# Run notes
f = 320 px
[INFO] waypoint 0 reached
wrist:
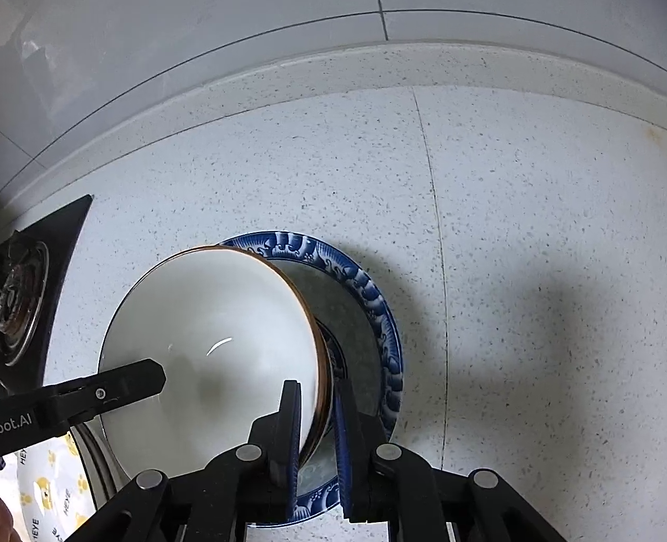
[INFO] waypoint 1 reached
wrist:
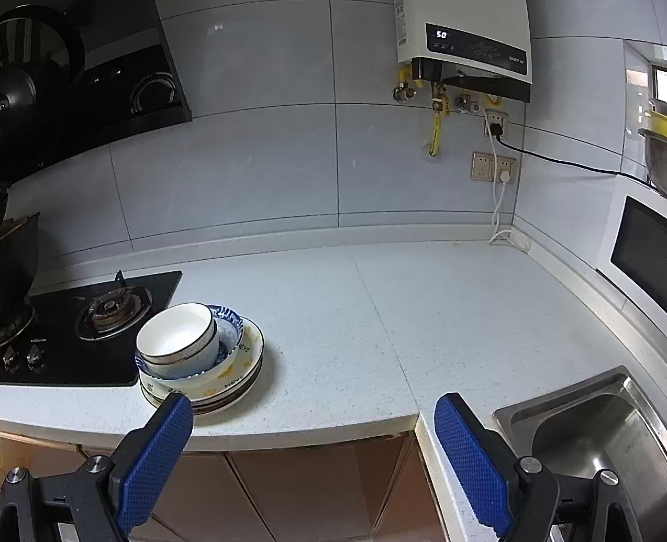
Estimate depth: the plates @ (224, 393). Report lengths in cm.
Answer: 34.6 cm.
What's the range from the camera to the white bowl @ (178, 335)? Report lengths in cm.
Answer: 34.1 cm from the camera.
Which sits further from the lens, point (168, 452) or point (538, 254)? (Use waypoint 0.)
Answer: It would be point (538, 254).
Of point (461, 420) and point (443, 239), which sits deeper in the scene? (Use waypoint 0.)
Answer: Farther: point (443, 239)
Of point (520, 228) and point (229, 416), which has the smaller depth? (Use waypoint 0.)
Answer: The nearer one is point (229, 416).
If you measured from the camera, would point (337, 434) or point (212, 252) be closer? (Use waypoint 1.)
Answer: That's point (337, 434).
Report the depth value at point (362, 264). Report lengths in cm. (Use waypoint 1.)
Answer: 72.8 cm or so.
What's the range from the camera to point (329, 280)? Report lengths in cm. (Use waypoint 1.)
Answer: Looks like 66.6 cm.
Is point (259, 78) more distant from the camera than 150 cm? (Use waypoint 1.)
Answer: no
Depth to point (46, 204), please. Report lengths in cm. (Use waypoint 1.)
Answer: The camera is 60.9 cm from point (46, 204).
